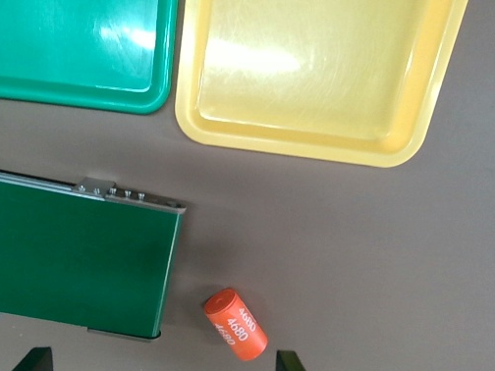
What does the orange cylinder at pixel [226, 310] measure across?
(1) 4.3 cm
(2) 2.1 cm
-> 1
